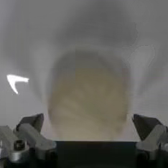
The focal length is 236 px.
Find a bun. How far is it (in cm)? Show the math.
Location: (87, 103)
Endpoints: (49, 103), (128, 103)
Span in pixels = 128 - 49 = 79 px
Actual span ≈ 8.5 cm
Distance = focal length · actual span / span in pixels = 236 · 8.5 / 79 = 25.4 cm
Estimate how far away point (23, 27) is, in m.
0.237
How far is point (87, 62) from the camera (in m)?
0.248
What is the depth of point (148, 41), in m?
0.248
